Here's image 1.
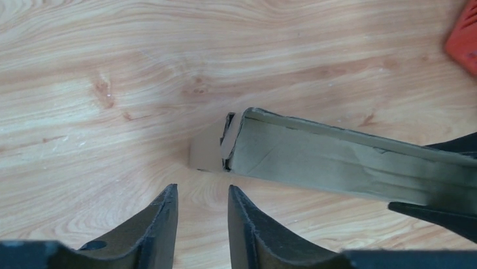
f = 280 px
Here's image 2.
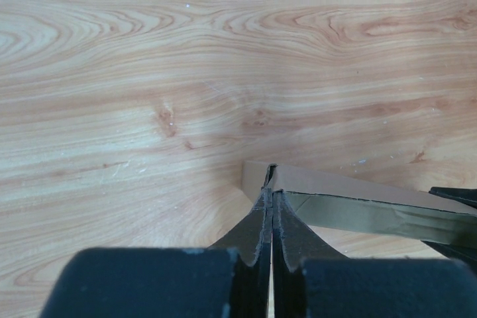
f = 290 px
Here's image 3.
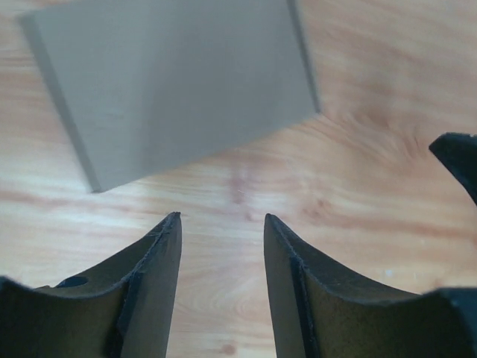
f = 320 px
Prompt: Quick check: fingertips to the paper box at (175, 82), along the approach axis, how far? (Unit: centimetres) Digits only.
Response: 15.9

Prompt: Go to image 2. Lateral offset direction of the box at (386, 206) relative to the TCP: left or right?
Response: right

